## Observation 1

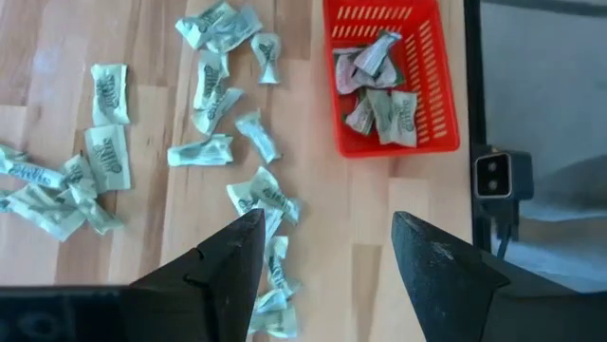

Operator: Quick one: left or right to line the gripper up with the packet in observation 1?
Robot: Left.
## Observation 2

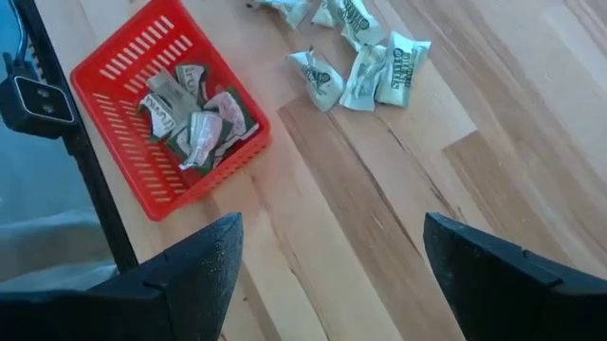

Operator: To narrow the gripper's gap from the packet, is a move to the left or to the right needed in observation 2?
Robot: Right.
